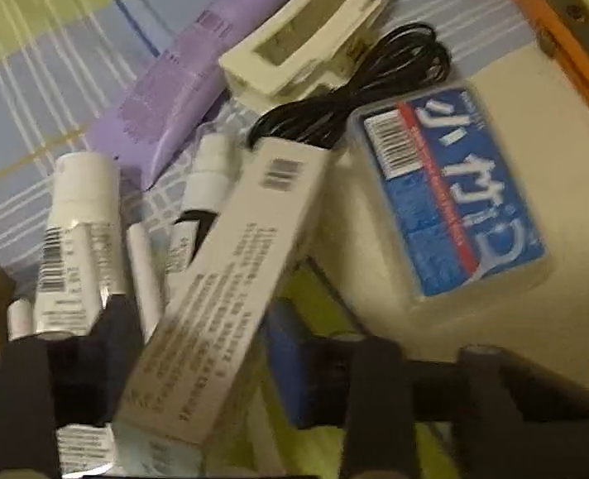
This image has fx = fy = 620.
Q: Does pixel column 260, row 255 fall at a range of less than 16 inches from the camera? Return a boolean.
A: True
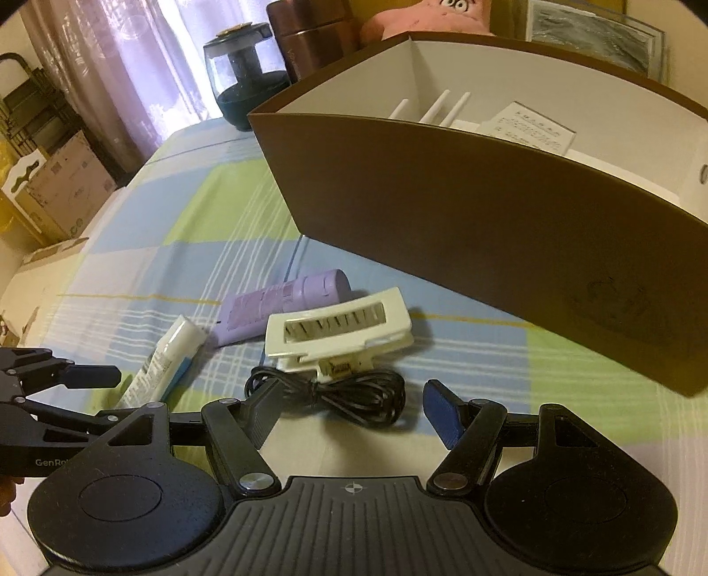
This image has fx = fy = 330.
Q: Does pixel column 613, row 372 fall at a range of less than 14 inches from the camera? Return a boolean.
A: True
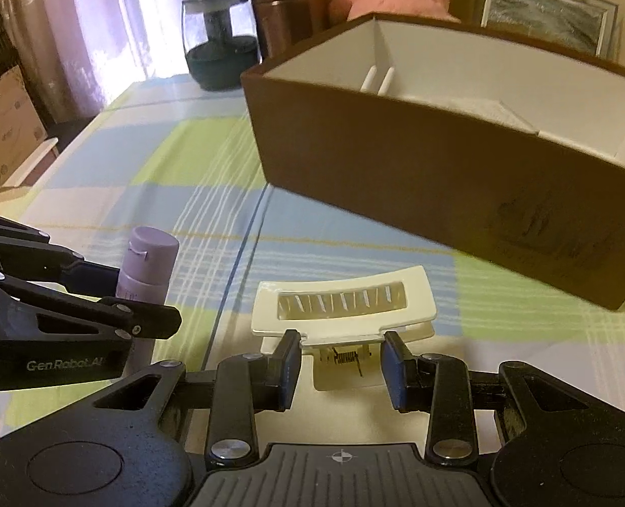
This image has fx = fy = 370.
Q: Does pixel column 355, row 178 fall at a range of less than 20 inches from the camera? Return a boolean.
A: True
